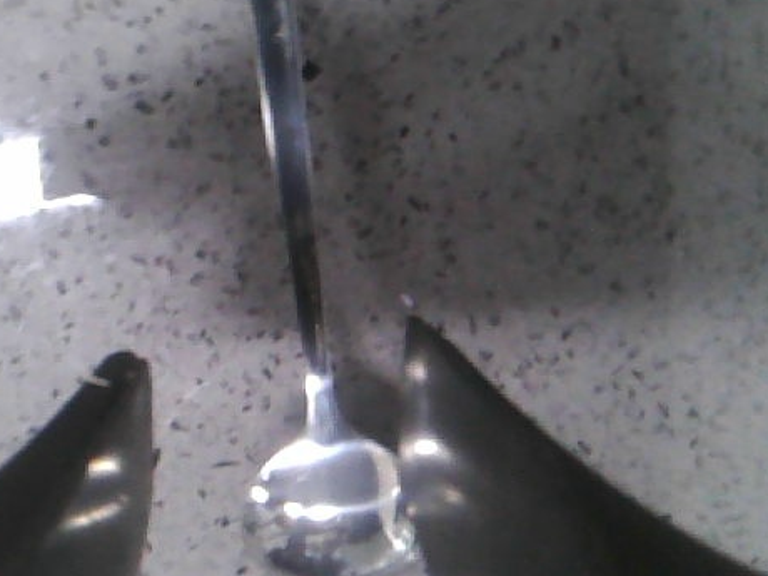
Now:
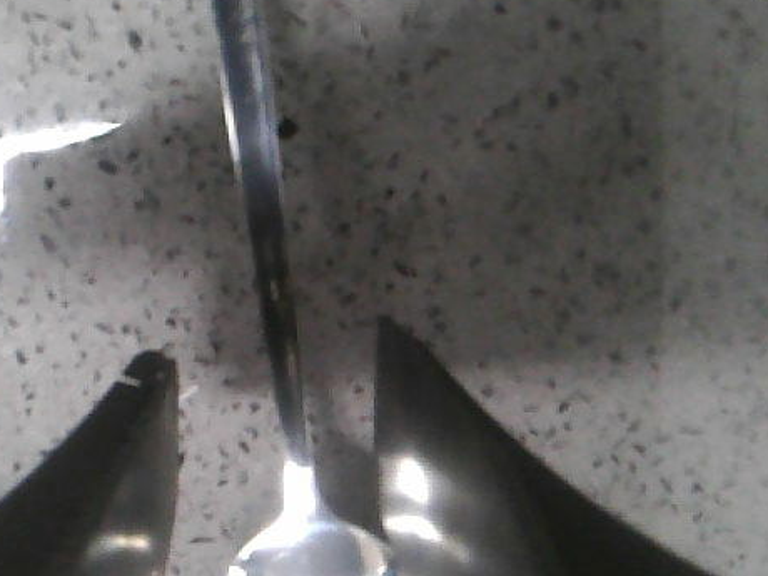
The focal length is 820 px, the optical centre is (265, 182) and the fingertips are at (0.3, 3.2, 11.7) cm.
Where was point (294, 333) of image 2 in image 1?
[315, 270]
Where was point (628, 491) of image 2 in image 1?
[628, 416]
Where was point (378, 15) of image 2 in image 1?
out of view
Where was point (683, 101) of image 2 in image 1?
[676, 41]
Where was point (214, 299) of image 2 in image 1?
[241, 232]
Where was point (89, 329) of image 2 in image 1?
[125, 261]
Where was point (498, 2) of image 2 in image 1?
out of view
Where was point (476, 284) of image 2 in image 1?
[484, 217]
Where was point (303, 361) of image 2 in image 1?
[323, 294]
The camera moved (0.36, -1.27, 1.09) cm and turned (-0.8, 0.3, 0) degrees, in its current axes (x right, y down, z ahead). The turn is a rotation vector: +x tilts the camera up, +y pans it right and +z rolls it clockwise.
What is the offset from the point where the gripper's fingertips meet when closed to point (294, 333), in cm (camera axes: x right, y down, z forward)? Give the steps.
Same point in image 1: (315, 270)
Lens distortion: small
Corrected for the turn = (315, 270) rotated by (0.8, -0.3, 0) degrees = (311, 258)
Disparity in y = 258 - 333 = -75 px
Pixels from centre = 258 - 182 = 76 px
Depth = (focal length · move down - pixels from centre · move ahead) / disparity = (820 · (-1.27) - 76 · 1.09) / (-75) = (-1041.4 - 82.84) / (-75) = -1124.24 / (-75) = 15.0 cm
Right of the camera = (x - centre x) · depth / focal length = (294 - 265) · 15.0 / 820 = 0.5 cm
Down from the camera = (y - centre y) · depth / focal length = (333 - 182) · 15.0 / 820 = 2.8 cm
From the fingertips = (right, down, depth) - fingertips = (0.5, 2.8, 15.0) - (0.3, 3.2, 11.7) = (0.2, -0.4, 3.3) cm
Between the fingers? no
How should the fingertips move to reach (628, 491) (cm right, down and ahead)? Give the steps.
Same point in image 1: (628, 416)
Lens distortion: small
Corrected for the turn = (628, 416) rotated by (0.8, -0.3, 0) degrees = (621, 403)
Disparity in y = 403 - 491 = -88 px
Pixels from centre = 403 - 182 = 221 px
Depth = (focal length · move down - pixels from centre · move ahead) / disparity = (820 · (-1.27) - 221 · 1.09) / (-88) = (-1041.4 - 240.89) / (-88) = -1282.29 / (-88) = 14.6 cm
Right of the camera = (x - centre x) · depth / focal length = (628 - 265) · 14.6 / 820 = 6.5 cm
Down from the camera = (y - centre y) · depth / focal length = (491 - 182) · 14.6 / 820 = 5.5 cm
From the fingertips = (right, down, depth) - fingertips = (6.5, 5.5, 14.6) - (0.3, 3.2, 11.7) = (6.2, 2.3, 2.9) cm
Between the fingers? no
